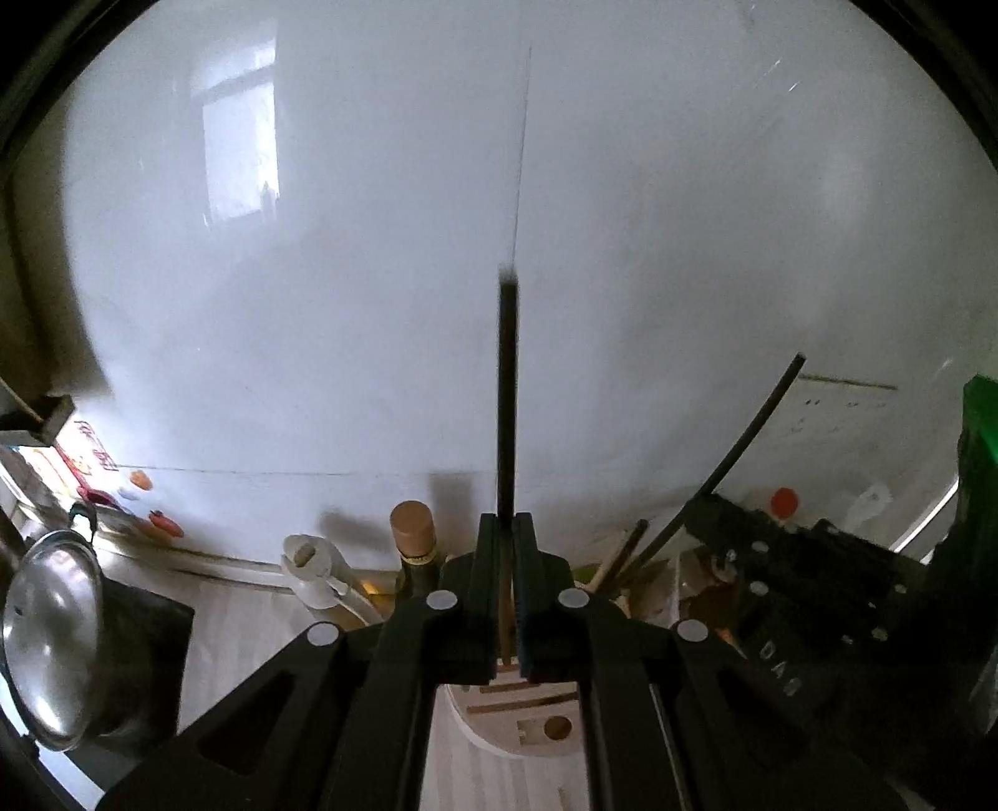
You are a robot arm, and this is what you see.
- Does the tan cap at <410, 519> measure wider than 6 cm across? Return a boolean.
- False
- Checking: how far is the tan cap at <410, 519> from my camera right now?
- 261 mm or so.
